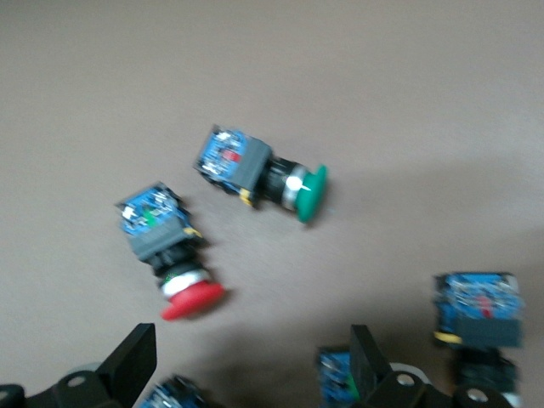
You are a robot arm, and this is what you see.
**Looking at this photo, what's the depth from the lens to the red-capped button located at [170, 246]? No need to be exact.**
It's 8 in away.

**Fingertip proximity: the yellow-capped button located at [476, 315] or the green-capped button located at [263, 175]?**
The green-capped button.

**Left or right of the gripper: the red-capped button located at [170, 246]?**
Left, no doubt.

